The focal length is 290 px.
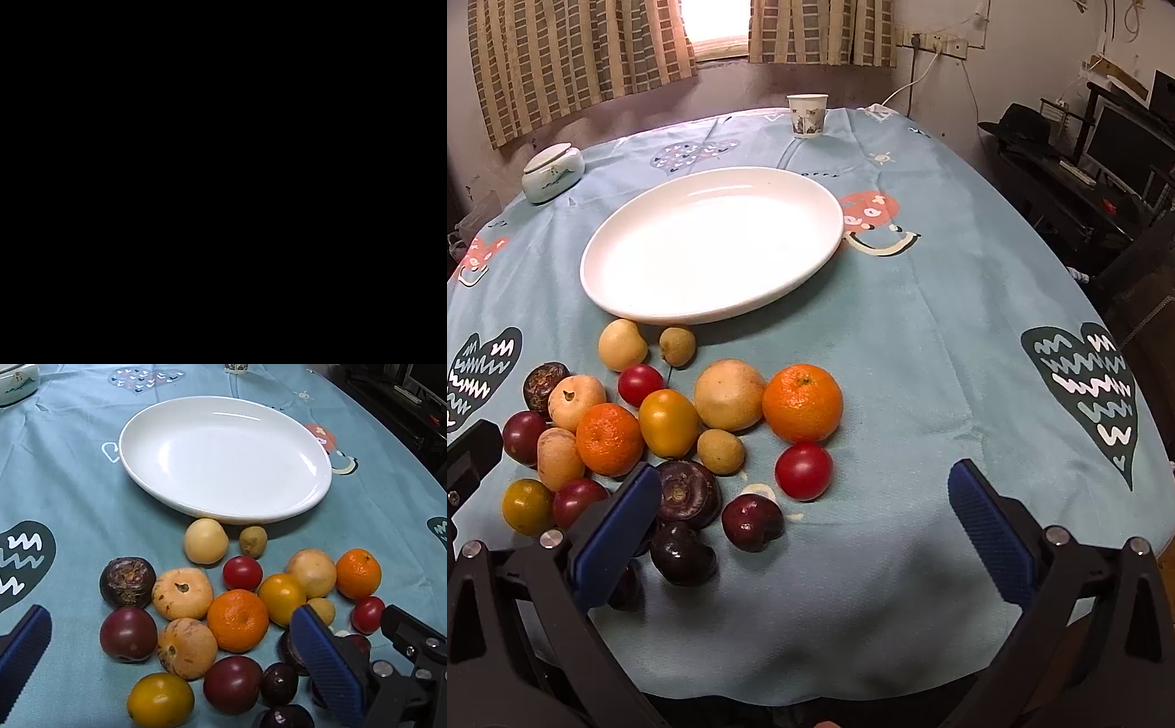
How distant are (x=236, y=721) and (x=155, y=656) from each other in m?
0.076

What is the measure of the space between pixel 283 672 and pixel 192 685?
6.3 cm

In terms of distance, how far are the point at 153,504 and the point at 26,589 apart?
0.153 m

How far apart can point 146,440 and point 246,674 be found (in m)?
0.294

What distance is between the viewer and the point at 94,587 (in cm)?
22.5

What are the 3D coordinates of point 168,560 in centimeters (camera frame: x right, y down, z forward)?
(-4.8, 1.3, 25.4)

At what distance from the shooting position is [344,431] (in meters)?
0.453

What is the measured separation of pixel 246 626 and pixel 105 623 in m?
0.096

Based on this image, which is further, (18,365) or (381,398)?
(381,398)

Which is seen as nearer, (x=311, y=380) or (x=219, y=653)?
(x=219, y=653)

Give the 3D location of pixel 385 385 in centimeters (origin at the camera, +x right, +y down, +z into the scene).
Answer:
(74.3, -66.0, 99.4)

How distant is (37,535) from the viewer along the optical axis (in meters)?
0.247

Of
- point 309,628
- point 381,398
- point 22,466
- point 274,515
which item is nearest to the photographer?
point 309,628

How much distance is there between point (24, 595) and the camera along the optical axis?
20.5cm

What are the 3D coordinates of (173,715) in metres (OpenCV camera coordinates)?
(-0.025, 0.102, 0.153)

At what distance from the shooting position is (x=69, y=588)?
0.219 meters

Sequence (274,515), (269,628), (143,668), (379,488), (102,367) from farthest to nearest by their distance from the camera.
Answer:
(102,367), (379,488), (274,515), (269,628), (143,668)

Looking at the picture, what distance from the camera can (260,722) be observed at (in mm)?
177

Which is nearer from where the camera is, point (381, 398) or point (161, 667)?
point (161, 667)

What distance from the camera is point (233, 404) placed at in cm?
40.8

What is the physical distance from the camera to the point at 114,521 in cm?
27.3

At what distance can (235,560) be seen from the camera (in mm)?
238

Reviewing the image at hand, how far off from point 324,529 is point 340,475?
11.5cm
